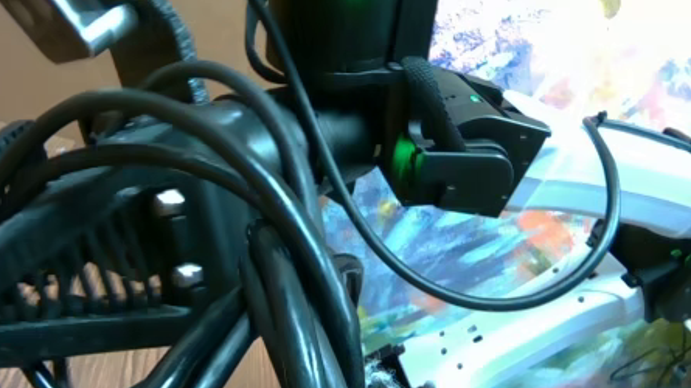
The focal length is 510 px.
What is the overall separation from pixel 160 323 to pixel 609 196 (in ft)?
0.924

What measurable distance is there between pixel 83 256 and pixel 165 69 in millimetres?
69

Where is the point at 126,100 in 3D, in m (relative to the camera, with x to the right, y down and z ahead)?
(-0.051, -0.022, 0.120)

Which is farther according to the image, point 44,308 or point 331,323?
point 44,308

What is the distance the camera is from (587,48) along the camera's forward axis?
887mm

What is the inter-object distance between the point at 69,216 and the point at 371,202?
88.9cm

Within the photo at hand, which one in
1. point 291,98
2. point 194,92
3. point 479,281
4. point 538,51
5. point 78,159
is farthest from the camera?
point 479,281

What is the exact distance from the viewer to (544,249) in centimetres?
110.6

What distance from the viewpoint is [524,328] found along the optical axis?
1.310 ft

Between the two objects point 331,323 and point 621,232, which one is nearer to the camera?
point 331,323

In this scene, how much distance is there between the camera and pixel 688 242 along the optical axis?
1.182 feet

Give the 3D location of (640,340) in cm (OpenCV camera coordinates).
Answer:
(80.7, 40.1, 134.3)

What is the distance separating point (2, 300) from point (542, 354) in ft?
1.280

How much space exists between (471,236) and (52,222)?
3.315 ft

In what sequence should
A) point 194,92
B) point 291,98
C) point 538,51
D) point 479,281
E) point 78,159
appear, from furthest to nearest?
1. point 479,281
2. point 538,51
3. point 291,98
4. point 194,92
5. point 78,159

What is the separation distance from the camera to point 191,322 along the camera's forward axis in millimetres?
140

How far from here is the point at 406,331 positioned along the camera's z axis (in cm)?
119.2

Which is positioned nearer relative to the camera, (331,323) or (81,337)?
(331,323)

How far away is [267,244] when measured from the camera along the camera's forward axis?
87 mm

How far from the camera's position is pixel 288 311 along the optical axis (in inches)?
3.06

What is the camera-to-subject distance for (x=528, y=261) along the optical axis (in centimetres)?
111.8

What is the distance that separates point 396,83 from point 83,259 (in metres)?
0.158

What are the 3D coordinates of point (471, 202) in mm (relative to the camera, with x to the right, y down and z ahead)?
(66, 5, 263)
